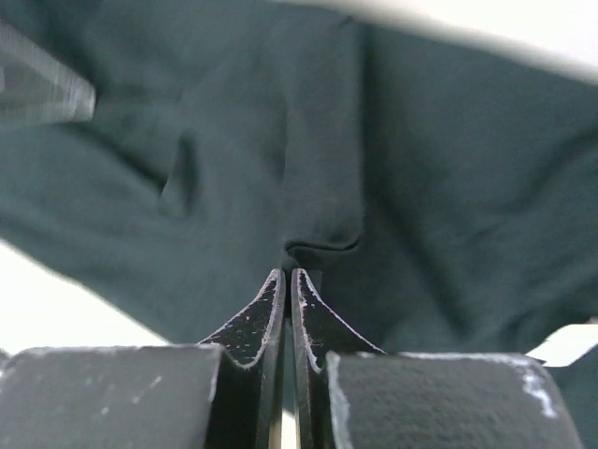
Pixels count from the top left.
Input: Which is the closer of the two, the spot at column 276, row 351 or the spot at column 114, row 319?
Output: spot at column 276, row 351
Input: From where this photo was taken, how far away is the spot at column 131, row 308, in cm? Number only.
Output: 28.3
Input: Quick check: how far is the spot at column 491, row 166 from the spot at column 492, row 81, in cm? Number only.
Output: 4.0
